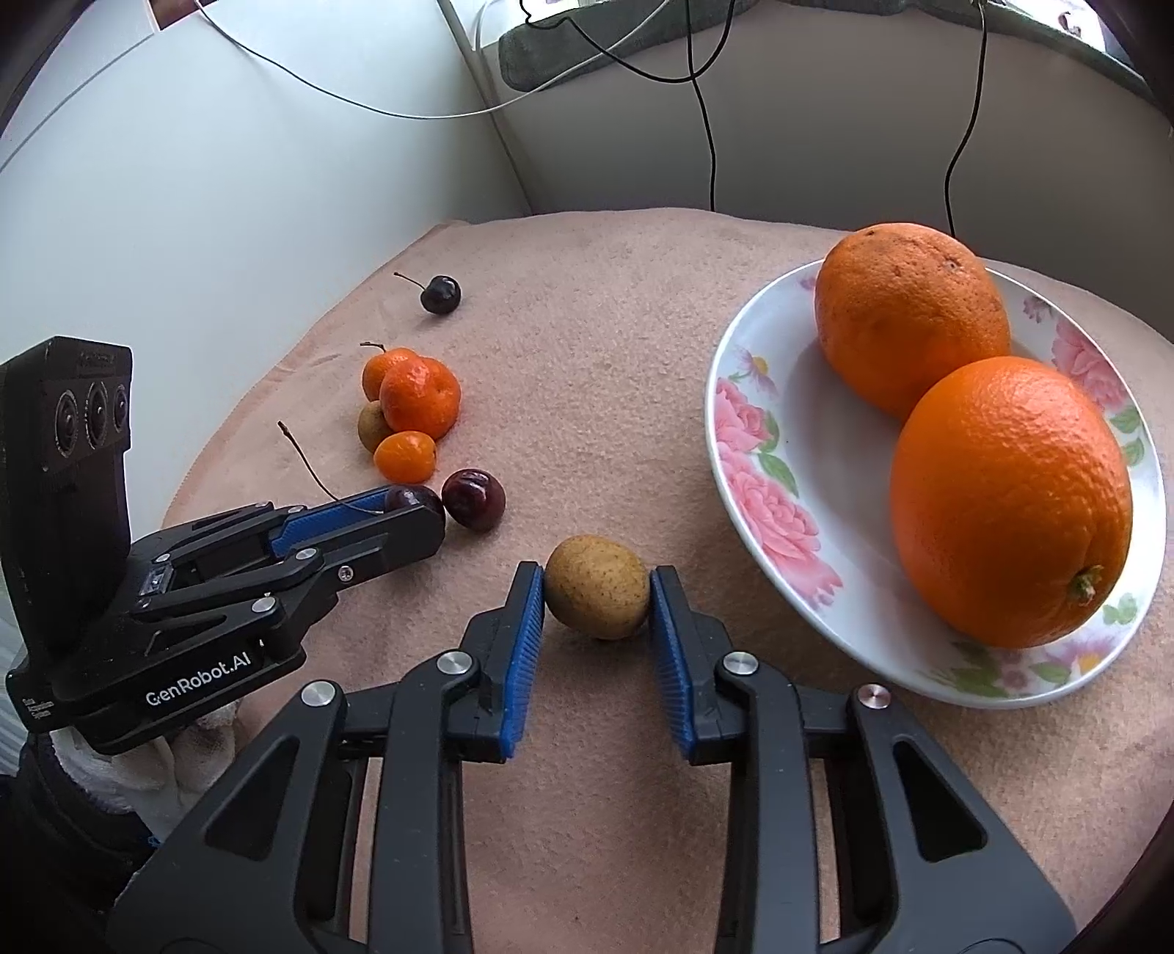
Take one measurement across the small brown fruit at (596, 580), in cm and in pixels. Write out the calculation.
Actual size ≈ 2.7 cm
Opposite edges: (596, 535), (596, 639)
Size in pixels = 639 - 535 = 104 px
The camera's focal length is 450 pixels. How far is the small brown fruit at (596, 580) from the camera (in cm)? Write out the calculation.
Distance from the camera = focal length · actual size / size in pixels = 450 · 2.7 / 104 = 11.7 cm
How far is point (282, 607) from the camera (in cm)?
9.1
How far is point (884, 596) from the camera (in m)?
0.091
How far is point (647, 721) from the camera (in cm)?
10.7
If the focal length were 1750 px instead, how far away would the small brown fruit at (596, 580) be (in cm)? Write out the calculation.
Distance from the camera = focal length · actual size / size in pixels = 1750 · 2.7 / 104 = 45.4 cm
